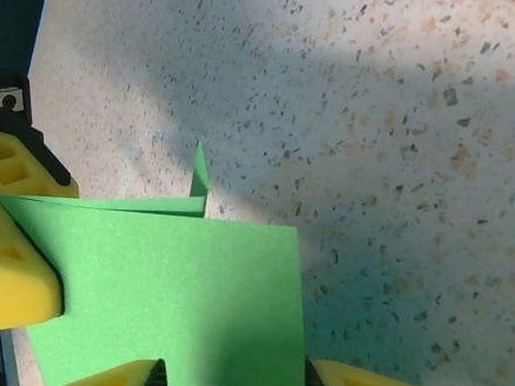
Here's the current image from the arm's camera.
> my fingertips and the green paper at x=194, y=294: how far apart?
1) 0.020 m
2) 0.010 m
1) 0.020 m
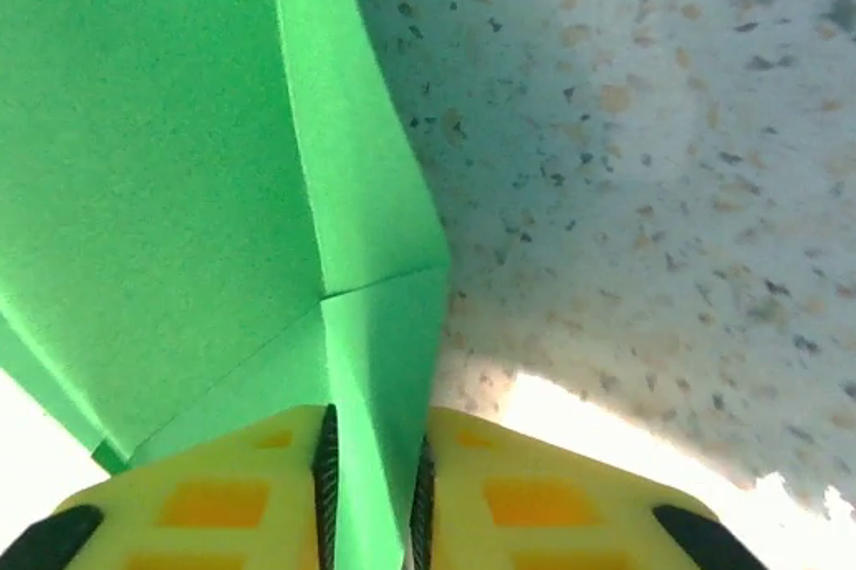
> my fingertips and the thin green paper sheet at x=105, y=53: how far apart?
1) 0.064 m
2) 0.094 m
1) 0.064 m
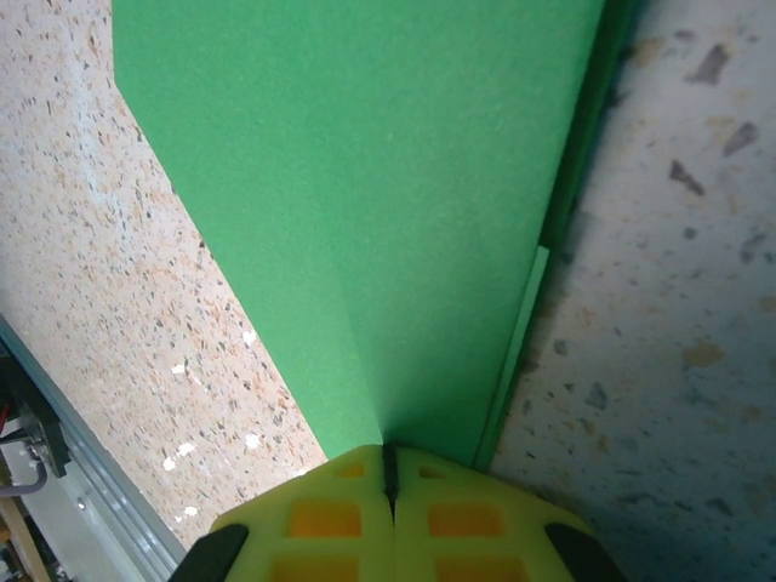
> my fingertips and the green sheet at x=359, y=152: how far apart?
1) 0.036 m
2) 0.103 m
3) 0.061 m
3) 0.061 m
